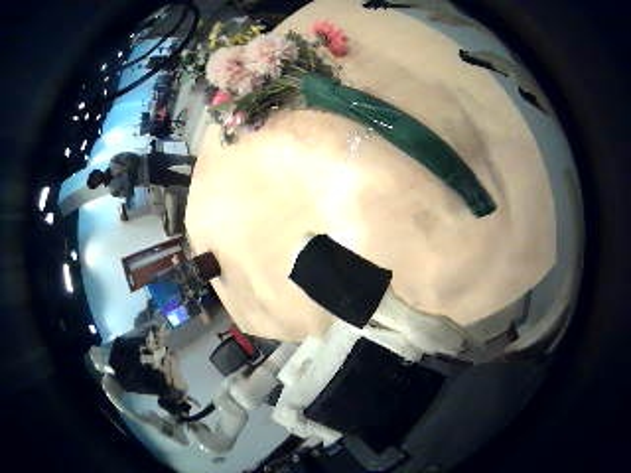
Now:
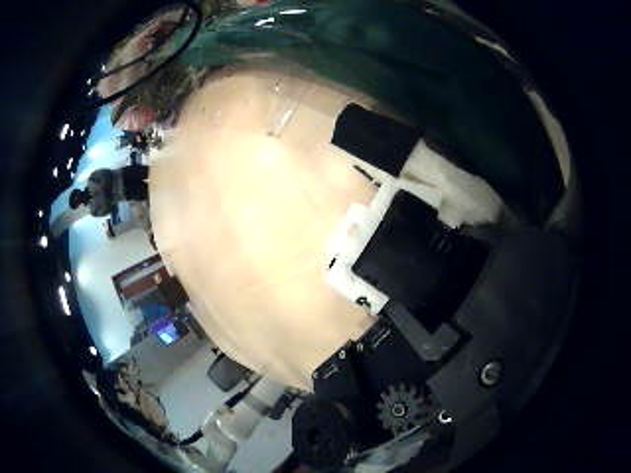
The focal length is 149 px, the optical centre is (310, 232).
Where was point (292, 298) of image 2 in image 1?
[345, 238]
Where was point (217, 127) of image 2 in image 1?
[311, 145]
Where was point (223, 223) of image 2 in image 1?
[307, 198]
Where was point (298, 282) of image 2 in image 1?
[351, 227]
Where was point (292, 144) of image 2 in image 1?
[358, 165]
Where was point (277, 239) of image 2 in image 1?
[344, 205]
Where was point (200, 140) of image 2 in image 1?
[292, 148]
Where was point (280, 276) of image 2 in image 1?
[341, 225]
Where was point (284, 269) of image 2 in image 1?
[345, 220]
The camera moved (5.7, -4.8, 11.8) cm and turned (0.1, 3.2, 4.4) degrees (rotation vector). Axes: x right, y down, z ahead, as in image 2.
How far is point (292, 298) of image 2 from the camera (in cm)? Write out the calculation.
Same point in image 1: (345, 238)
Lens distortion: small
Corrected for the turn = (345, 238) rotated by (-0.1, -3.2, -4.4) degrees = (337, 236)
Disparity in y = 236 - 298 = -62 px
Pixels from centre = 236 - 232 = 4 px
Depth = (focal length * move down - pixels from centre * move ahead) / disparity = (149 * (-4.8) - 4 * 11.8) / (-62) = (-715.2 - 47.2) / (-62) = -762.4 / (-62) = 12.3 cm
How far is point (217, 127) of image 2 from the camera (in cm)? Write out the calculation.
Same point in image 1: (311, 145)
Lens distortion: too large to triangulate
Depth by eye: about 9.5 cm
